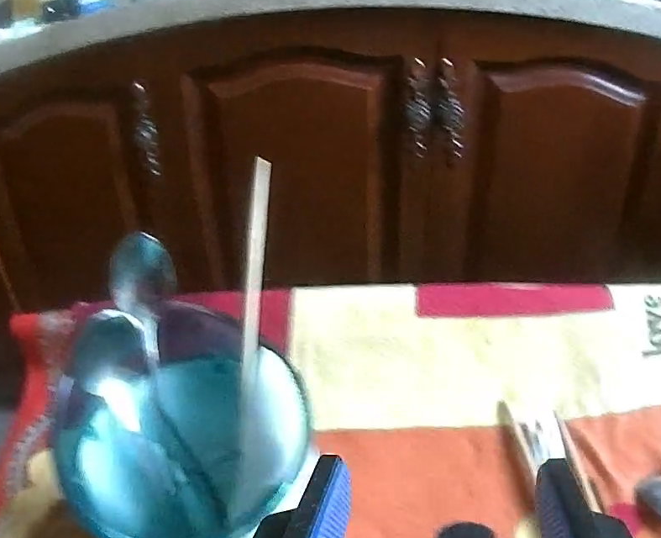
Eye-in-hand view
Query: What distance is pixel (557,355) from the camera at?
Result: 36 centimeters.
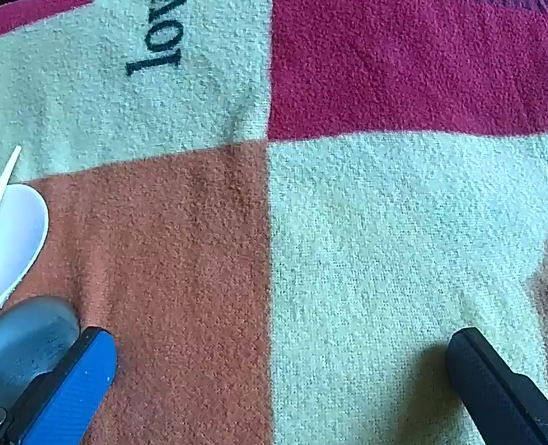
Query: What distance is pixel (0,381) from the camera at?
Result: 9 centimeters.
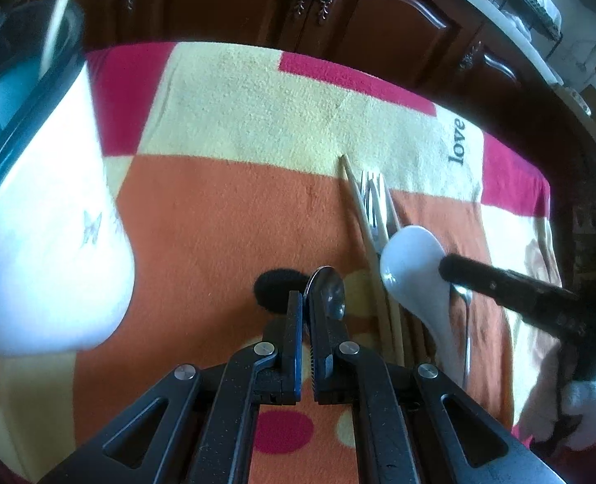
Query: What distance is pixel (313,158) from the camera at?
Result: 19 centimeters.
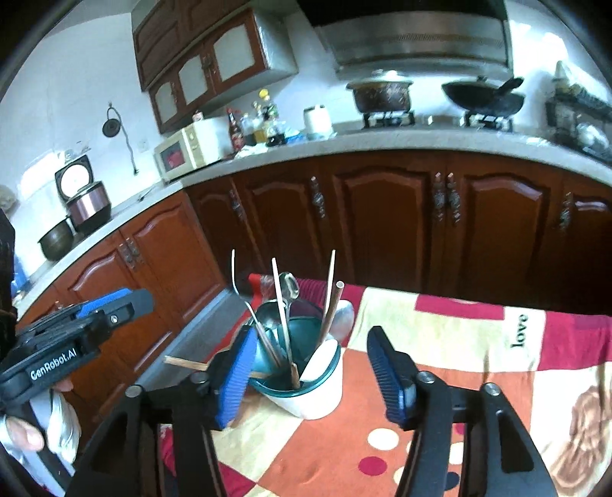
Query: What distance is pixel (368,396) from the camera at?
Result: 30 centimeters.
